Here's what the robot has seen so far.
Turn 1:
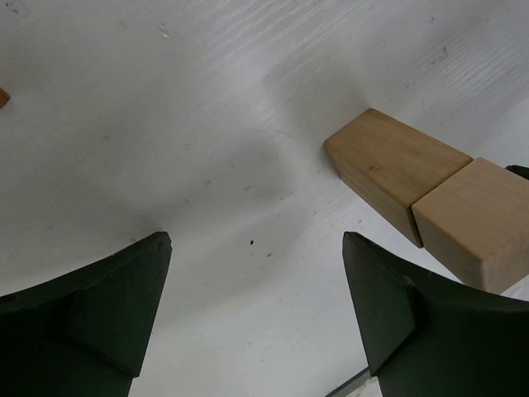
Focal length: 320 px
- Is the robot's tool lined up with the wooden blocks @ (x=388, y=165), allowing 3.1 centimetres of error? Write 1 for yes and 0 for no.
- 0
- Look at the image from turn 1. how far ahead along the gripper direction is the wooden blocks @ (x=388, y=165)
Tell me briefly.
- 0.7 centimetres forward.
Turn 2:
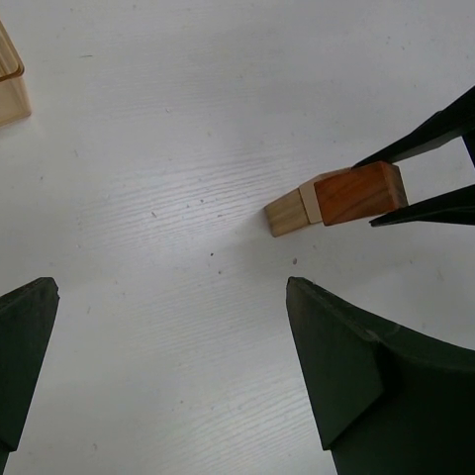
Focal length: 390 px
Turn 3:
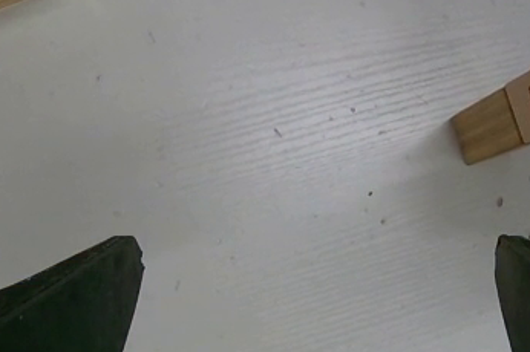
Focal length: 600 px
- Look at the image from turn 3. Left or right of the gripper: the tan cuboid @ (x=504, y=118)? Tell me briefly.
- Going by the photo, right.
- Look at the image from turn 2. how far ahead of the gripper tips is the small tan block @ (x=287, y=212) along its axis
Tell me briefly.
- It's 13.2 centimetres.
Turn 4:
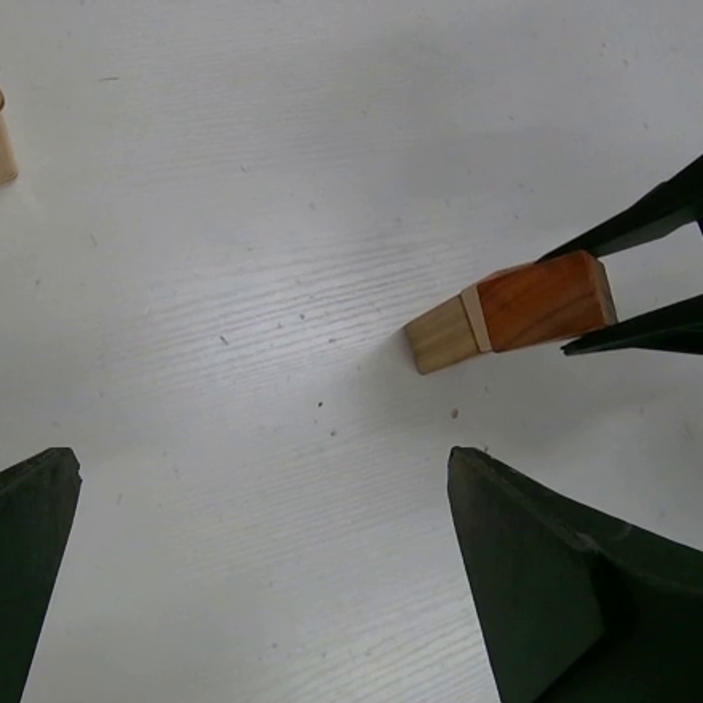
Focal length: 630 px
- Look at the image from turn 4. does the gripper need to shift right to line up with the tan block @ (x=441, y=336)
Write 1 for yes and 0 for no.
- 1
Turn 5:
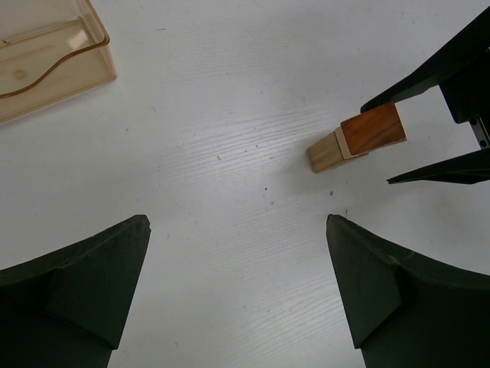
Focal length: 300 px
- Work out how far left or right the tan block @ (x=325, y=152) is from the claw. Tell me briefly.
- About 8.4 centimetres right.
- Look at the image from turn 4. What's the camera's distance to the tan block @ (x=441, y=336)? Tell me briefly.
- The camera is 30.4 centimetres from the tan block @ (x=441, y=336).
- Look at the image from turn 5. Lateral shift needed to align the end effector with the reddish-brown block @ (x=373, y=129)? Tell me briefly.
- 10.7 centimetres right, approximately.
